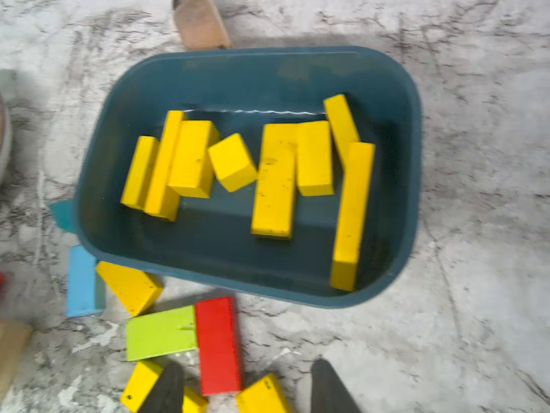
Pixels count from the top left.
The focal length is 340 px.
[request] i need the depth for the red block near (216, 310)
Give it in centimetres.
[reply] 25.8 centimetres
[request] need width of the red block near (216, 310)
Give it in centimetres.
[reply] 3.0 centimetres
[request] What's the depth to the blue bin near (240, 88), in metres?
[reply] 0.293 metres
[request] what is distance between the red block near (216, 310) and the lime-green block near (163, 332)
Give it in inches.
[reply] 1.8 inches
